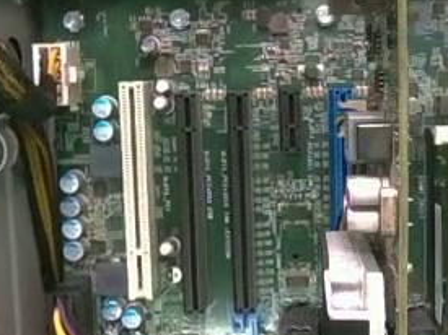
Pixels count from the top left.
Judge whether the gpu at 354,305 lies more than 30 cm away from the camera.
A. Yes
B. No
B
